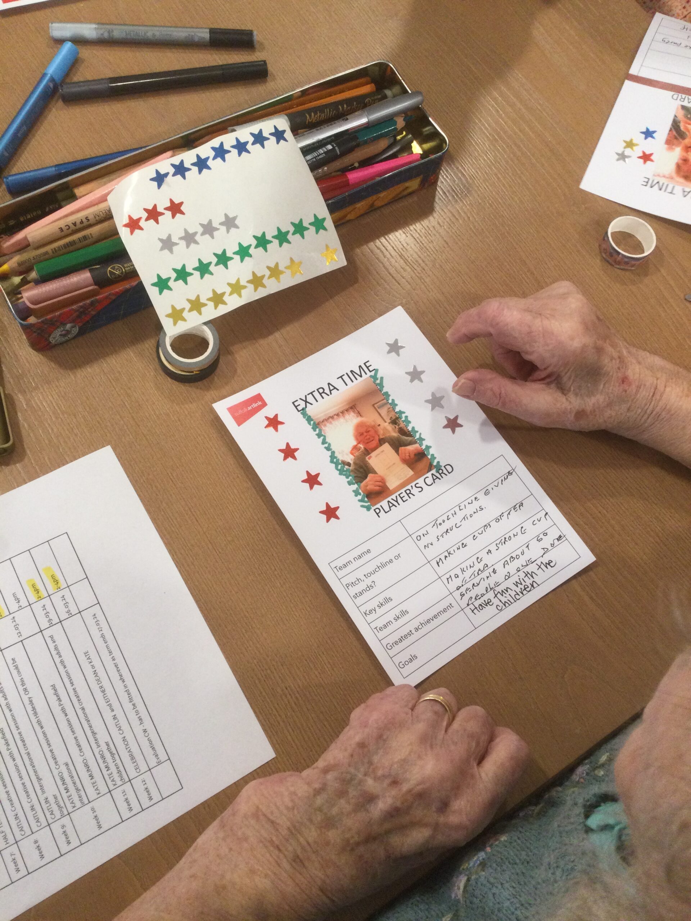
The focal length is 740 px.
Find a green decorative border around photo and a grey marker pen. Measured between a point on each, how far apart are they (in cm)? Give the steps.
Green decorative border around photo: at (335, 457), depth ~ 47.0 cm
Grey marker pen: at (153, 35), depth ~ 52.0 cm
Gap in the image plane ~ 32.3 cm
Depth gap = 52.0 - 47.0 = 5.0 cm
Total distance = sqrt(gap in the image plane**2 + depth gap**2) = sqrt(32.3**2 + 5.0**2) = 32.7 cm
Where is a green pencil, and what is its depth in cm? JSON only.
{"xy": [77, 260], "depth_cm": 44.6}
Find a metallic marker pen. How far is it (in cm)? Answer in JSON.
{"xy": [163, 81], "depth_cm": 51.5}
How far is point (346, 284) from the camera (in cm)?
50.5
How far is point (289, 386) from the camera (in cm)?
48.0
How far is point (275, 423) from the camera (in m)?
0.472
